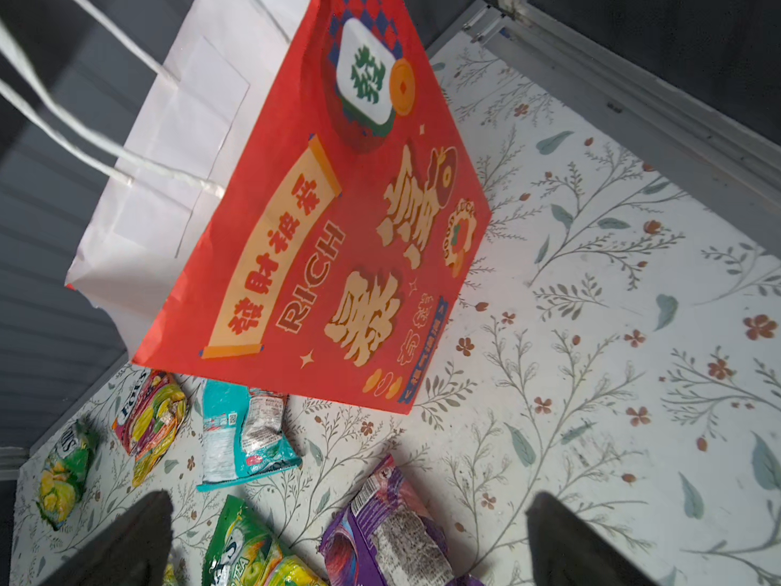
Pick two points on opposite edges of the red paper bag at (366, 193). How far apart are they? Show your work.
Actual size ≈ 20.5 cm
Endpoints: (269, 388), (430, 65)
Apparent size = √((430 − 269)² + (388 − 65)²) = 361 px
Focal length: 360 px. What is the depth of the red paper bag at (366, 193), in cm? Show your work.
Depth = focal length × actual size ÷ apparent size = 360 × 20.5 ÷ 361 = 20.4 cm
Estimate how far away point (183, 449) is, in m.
0.514
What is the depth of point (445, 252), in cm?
31.3
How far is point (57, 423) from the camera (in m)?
0.752
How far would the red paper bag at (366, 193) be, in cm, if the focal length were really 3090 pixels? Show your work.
Depth = focal length × actual size ÷ apparent size = 3090 × 20.5 ÷ 361 = 175.5 cm
